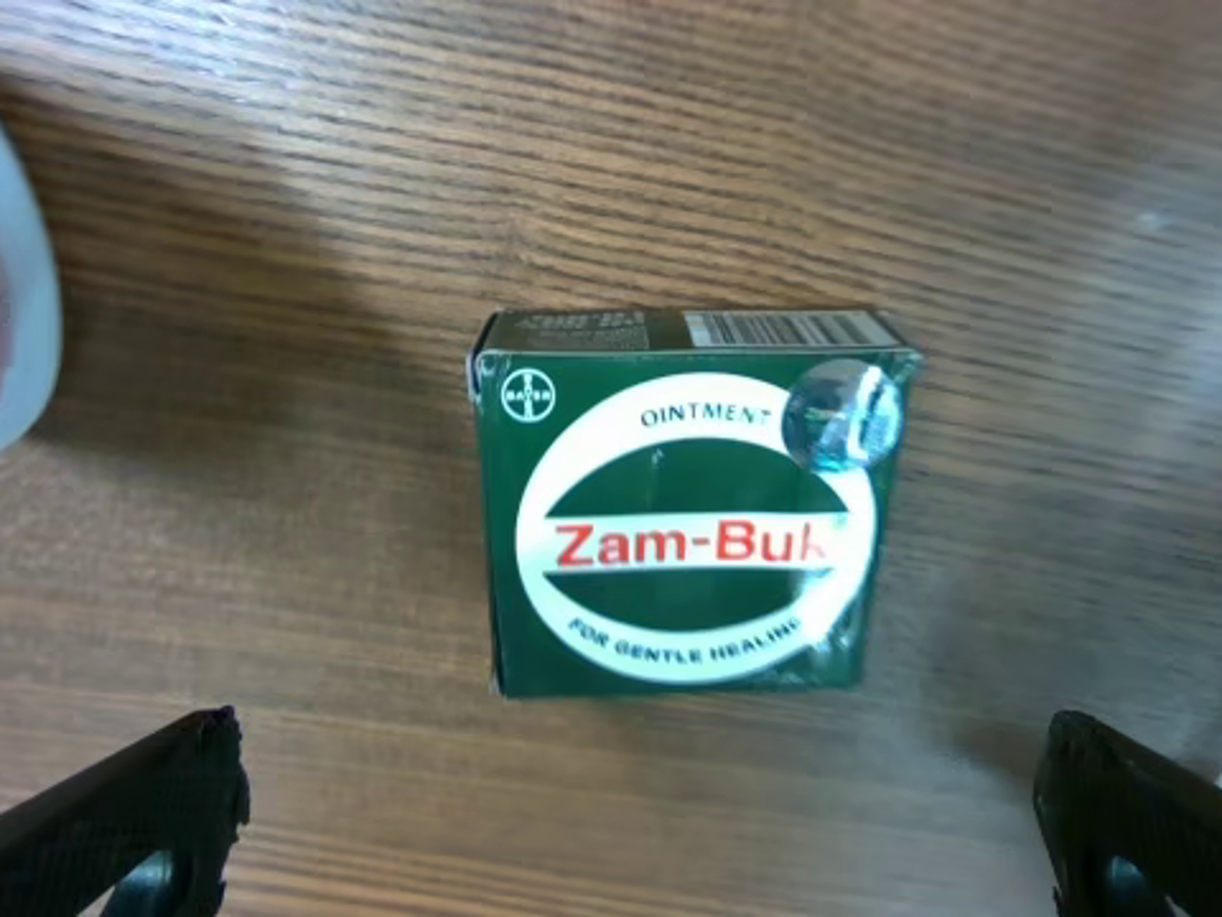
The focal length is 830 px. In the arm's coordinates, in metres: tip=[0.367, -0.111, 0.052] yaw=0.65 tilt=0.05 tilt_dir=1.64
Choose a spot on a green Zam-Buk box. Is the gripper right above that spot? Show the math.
Green Zam-Buk box: pixel (691, 431)
Spot straight below the gripper: (634, 572)
Gap right in the image ≈ 0.008 m
Gap up in the image ≈ 0.024 m
Image right, in the arm's axes = (cos(yaw), sin(yaw)) = (cos(0.65), sin(0.65)) = (0.796, 0.605)
Image up, in the arm's axes = (-sin(yaw), cos(yaw)) = (-0.605, 0.796)
Move = gap right · image right + gap up · image up = 0.008 · (0.796, 0.605) + 0.024 · (-0.605, 0.796) = (-0.008, 0.024) m
Goal = tip + move = (0.367, -0.111) + (-0.008, 0.024) = (0.359, -0.087) m
Distance to move = √((-0.008)² + 0.024²) = 0.025 m
Lined up (within 0.02 m)? 0.025 ≥ 0.02, so no
